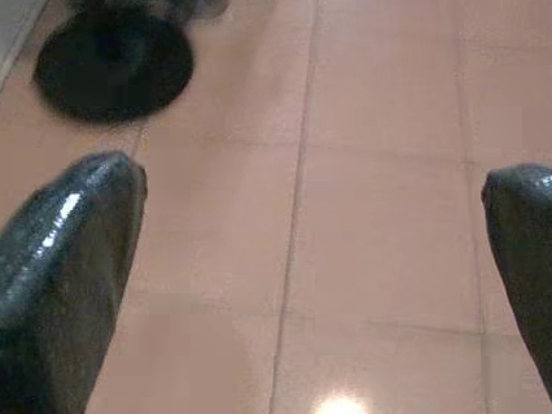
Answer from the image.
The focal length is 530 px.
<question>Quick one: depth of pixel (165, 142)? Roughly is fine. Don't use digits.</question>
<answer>Nine hundred twenty-two millimetres.</answer>
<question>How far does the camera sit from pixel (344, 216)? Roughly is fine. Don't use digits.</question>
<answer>Eight hundred seventy-five millimetres.</answer>
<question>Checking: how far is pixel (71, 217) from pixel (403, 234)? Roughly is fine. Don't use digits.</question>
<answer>Eight hundred twenty-five millimetres.</answer>
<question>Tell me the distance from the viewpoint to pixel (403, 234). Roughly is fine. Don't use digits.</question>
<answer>Eight hundred sixty-one millimetres.</answer>
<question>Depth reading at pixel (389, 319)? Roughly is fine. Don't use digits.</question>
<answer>Eight hundred twelve millimetres.</answer>
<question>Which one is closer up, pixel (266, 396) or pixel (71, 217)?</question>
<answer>Pixel (71, 217).</answer>
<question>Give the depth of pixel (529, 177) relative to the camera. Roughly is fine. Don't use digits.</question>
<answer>Eighty-eight millimetres.</answer>
